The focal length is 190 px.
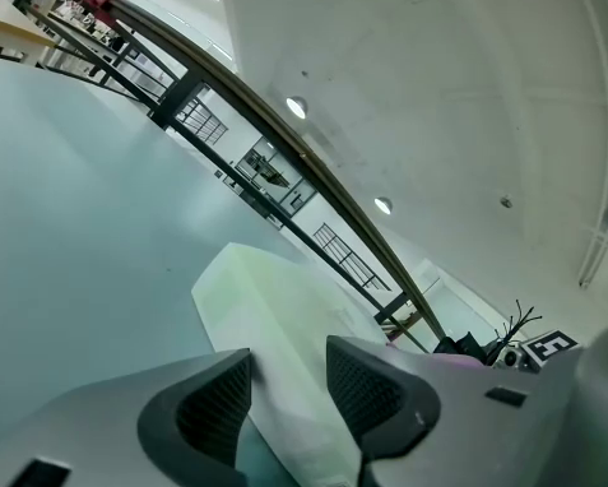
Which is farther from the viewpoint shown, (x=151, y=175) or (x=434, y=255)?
(x=434, y=255)

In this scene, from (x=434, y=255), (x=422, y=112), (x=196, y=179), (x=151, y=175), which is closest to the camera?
(x=151, y=175)

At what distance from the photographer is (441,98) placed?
2.163 metres

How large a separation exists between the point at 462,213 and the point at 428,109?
240.1cm

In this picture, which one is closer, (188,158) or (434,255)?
(188,158)

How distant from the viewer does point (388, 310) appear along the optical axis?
111.2 cm

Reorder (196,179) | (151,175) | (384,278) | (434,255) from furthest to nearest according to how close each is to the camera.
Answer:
1. (384,278)
2. (434,255)
3. (196,179)
4. (151,175)

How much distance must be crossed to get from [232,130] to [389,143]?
4.923m

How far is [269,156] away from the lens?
6549mm

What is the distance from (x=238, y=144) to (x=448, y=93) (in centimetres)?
603.1

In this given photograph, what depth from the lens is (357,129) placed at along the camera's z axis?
4215mm

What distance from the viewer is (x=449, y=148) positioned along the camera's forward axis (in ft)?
9.101

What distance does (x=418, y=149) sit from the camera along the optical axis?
3.371 meters

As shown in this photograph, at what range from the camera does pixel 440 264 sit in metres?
3.853

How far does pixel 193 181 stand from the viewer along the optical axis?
348 mm

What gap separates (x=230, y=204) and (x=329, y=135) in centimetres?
577.0

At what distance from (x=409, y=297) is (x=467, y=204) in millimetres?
3764

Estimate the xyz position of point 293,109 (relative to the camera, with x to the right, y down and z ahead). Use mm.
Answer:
(-180, -2722, 3436)

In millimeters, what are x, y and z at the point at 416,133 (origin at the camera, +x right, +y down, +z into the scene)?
(2132, -2083, 3098)

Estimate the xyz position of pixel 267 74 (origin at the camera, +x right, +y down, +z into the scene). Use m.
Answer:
(-0.897, -4.374, 3.987)

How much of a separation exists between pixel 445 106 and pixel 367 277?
15.061 ft

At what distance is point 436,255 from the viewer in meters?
4.006

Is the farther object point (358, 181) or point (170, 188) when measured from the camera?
point (358, 181)
